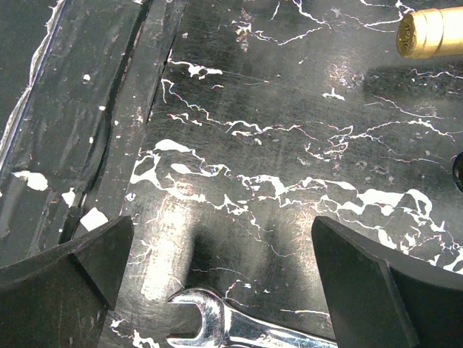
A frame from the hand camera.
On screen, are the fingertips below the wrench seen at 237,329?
no

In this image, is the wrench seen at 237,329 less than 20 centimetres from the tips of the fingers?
yes

